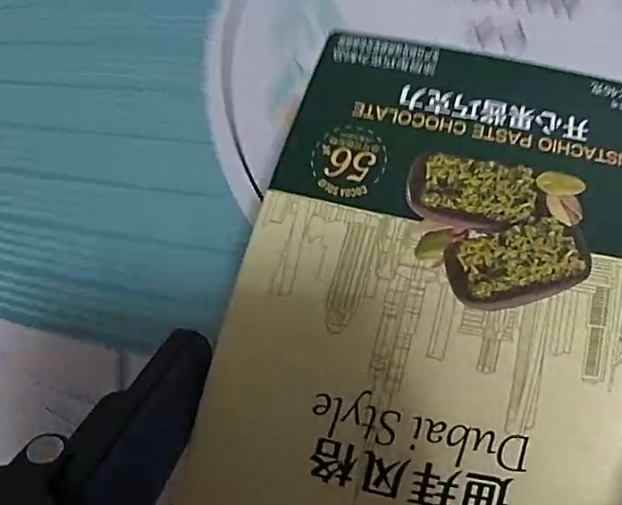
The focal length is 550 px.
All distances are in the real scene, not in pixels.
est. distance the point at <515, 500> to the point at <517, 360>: 0.03 metres
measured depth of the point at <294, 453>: 0.11 metres
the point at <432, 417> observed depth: 0.11 metres
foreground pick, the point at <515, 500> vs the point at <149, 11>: the point at <515, 500>
